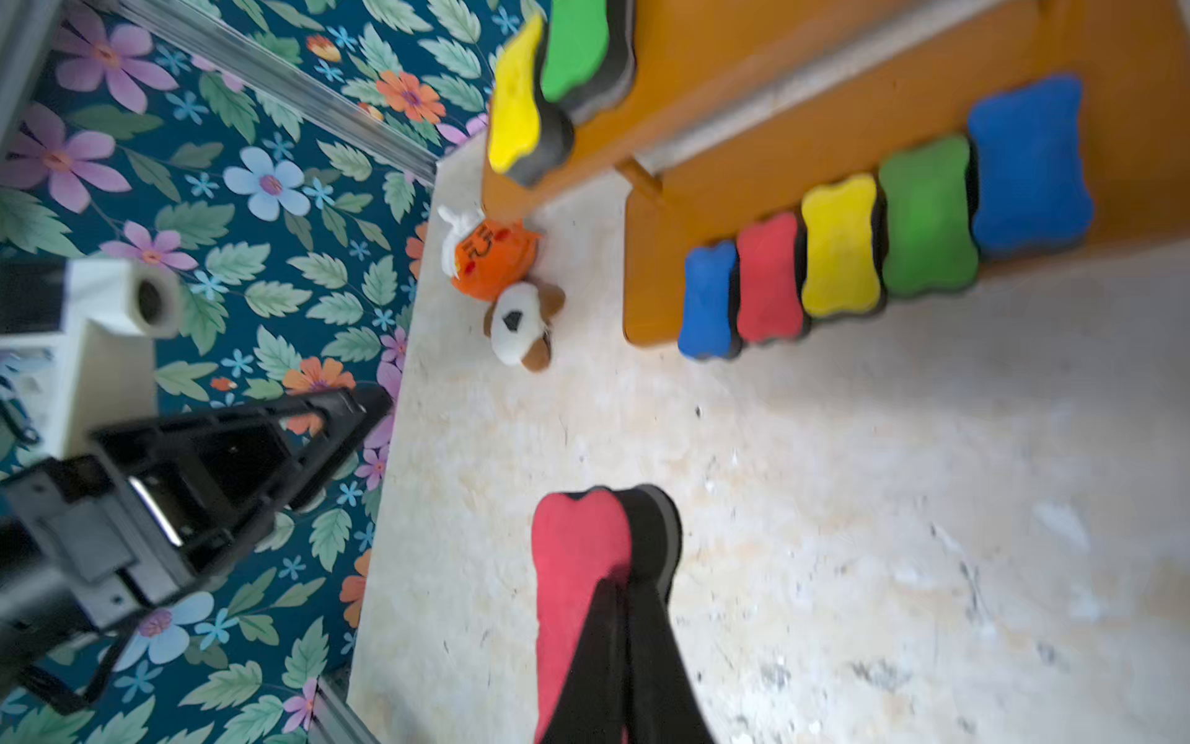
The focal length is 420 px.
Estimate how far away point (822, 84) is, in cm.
27.7
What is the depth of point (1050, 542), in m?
0.174
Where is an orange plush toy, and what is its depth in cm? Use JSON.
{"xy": [493, 254], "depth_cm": 40.9}
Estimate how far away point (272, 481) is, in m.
0.166
